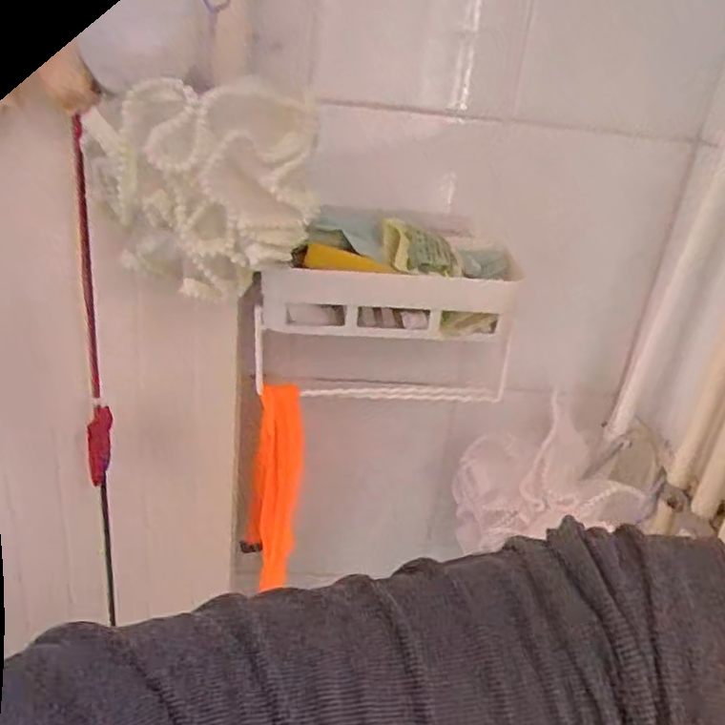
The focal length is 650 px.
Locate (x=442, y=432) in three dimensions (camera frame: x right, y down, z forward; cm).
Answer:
(10.6, 9.3, 87.0)

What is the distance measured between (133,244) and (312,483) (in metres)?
0.504

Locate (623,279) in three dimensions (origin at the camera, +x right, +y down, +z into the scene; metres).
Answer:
(0.300, -0.096, 0.752)

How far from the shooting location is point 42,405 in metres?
0.607

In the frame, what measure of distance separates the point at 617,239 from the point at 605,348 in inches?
5.64

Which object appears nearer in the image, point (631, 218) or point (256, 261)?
point (256, 261)

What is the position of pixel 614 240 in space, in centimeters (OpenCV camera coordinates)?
(28.0, -13.5, 72.6)

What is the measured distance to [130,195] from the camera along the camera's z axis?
460 mm

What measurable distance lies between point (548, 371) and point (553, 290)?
4.46 inches

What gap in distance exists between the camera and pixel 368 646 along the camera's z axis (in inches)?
8.51

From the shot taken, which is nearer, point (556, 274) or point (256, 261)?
point (256, 261)

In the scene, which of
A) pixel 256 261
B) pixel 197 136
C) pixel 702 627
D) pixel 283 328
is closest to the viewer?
pixel 702 627

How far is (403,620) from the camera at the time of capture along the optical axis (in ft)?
0.737

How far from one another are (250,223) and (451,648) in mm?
327

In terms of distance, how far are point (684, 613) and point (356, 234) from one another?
472mm

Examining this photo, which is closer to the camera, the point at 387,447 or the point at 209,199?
the point at 209,199

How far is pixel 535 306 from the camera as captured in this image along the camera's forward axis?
2.617 ft

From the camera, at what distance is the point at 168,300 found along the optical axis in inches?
24.20

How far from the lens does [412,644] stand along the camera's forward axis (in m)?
0.218

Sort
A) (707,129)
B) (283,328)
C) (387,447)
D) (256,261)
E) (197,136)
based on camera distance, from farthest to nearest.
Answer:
(387,447) > (707,129) > (283,328) > (256,261) > (197,136)

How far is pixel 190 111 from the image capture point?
42.5 centimetres

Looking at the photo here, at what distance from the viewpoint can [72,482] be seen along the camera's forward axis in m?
0.649

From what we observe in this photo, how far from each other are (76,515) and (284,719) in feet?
1.780
